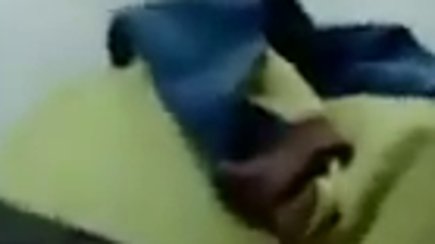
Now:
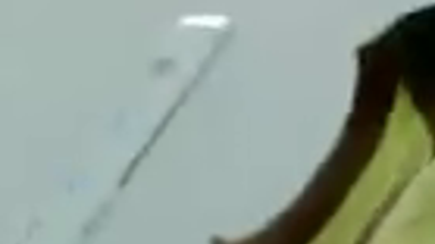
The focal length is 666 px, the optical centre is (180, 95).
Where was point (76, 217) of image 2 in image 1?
out of view
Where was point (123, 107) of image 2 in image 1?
out of view
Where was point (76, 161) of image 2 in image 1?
out of view
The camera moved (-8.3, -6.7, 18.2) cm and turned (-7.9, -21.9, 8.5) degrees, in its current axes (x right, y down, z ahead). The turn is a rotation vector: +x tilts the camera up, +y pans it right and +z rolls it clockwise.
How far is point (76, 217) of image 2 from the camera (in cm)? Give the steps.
Match in image 1: out of view, so can't triangulate
Depth by eye ≈ 35.3 cm
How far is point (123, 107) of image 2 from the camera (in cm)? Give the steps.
Match in image 1: out of view, so can't triangulate
Depth by eye ≈ 40.0 cm
